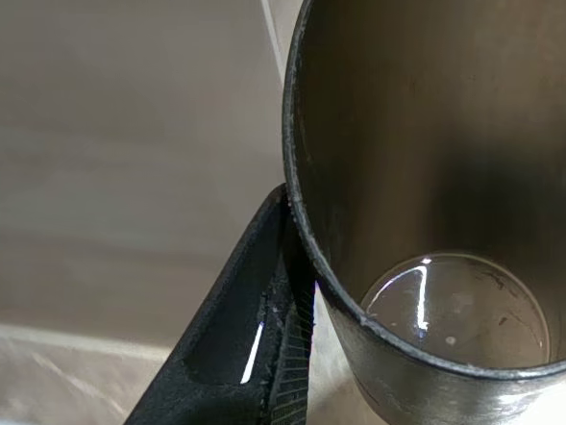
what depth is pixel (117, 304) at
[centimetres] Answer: It's 52.1 cm away.
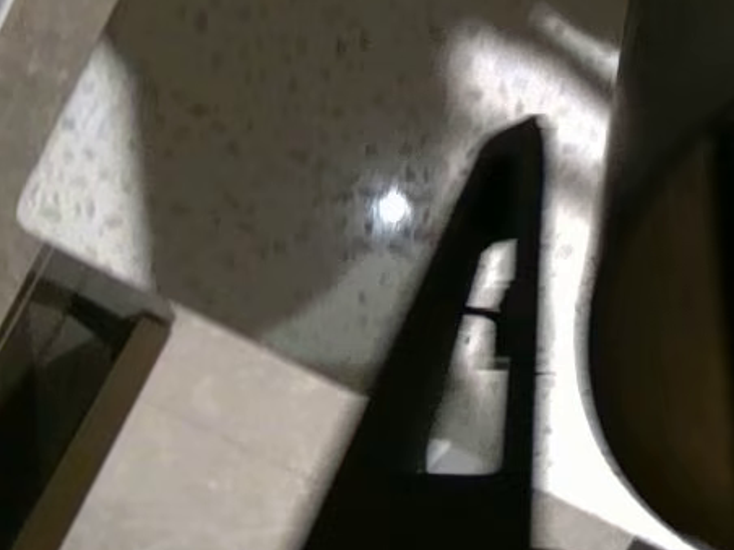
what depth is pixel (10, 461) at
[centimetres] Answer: It's 123.3 cm away.
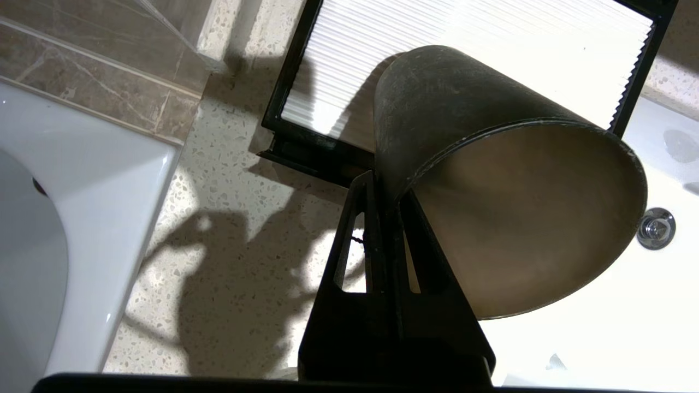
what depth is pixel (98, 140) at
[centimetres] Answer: It's 47.6 cm away.
